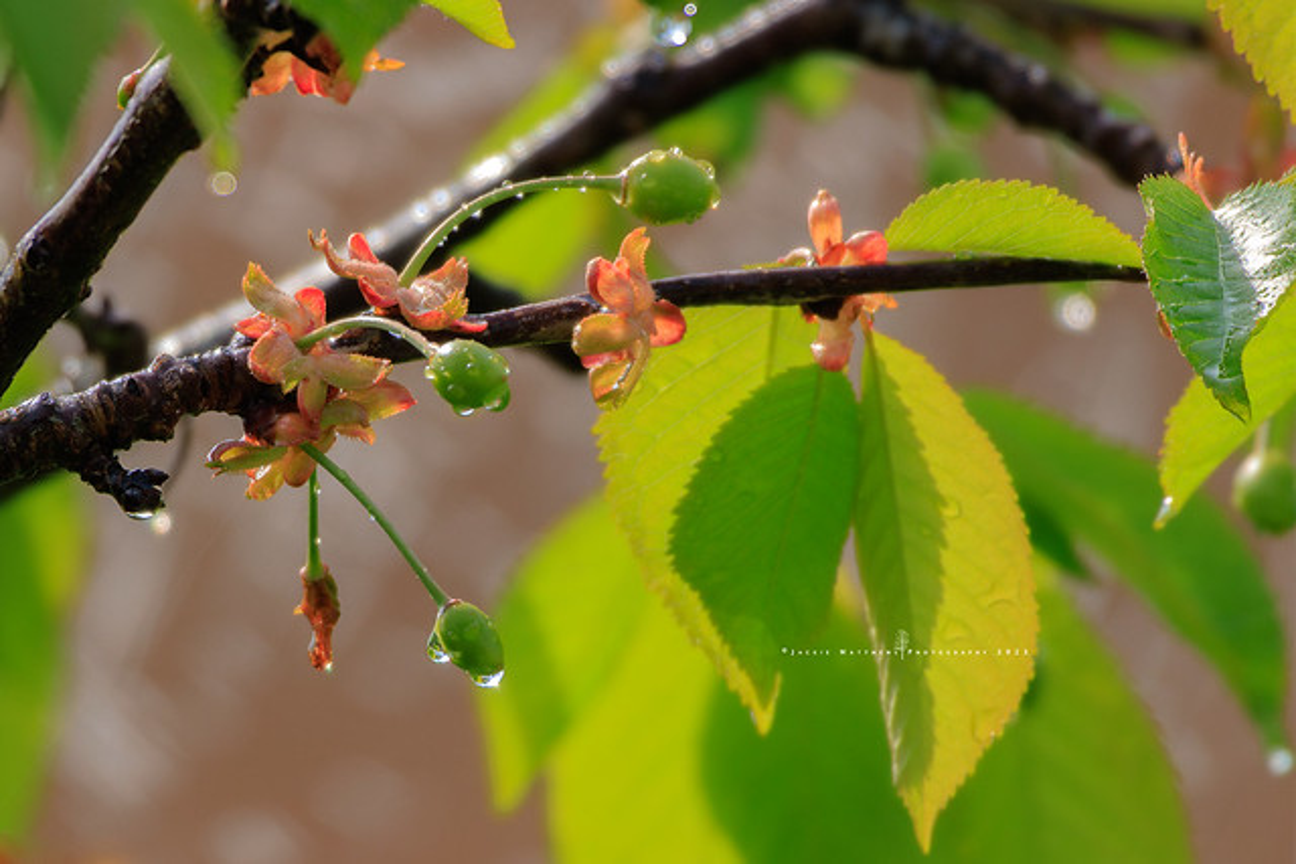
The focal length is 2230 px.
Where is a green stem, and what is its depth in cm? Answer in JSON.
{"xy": [495, 199], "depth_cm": 22.8}
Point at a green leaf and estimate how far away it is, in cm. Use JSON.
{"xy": [940, 577], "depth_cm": 24.3}
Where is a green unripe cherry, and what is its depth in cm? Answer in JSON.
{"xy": [669, 187], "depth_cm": 21.8}
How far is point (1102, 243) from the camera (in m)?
0.222
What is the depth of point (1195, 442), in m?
0.228
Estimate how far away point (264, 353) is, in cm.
21.6
